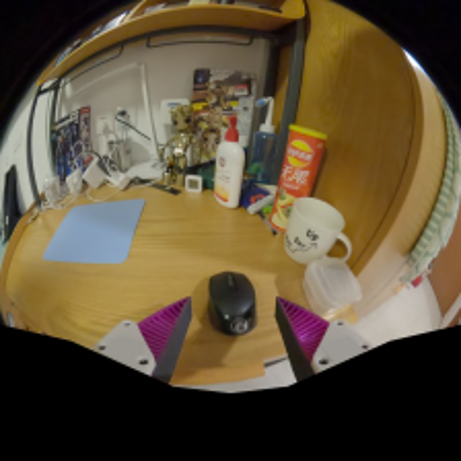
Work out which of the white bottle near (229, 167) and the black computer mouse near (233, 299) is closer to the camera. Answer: It's the black computer mouse.
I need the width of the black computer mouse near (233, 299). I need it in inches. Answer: Probably around 2.0 in.
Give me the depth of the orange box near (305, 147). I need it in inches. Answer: 9.9 in.
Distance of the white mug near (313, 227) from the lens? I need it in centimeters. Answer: Approximately 24.5 cm.
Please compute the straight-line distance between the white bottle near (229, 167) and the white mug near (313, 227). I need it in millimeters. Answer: That's roughly 206 mm.
